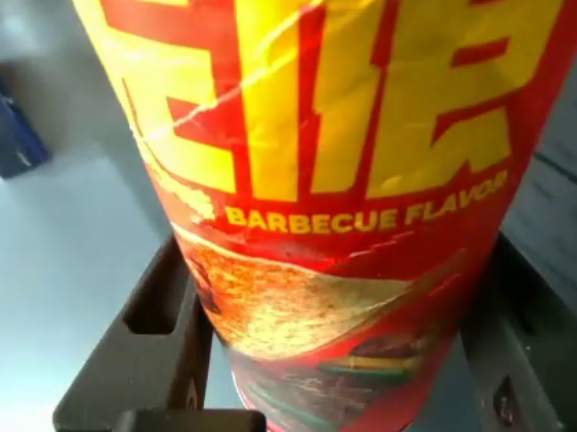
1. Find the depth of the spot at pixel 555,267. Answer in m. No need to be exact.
0.25m
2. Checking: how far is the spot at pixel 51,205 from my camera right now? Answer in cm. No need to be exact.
32cm
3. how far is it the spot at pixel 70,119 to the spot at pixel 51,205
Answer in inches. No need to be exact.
3in
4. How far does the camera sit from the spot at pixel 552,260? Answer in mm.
251mm
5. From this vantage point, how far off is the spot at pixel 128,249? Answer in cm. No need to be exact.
30cm
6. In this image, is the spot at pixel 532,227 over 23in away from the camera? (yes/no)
no
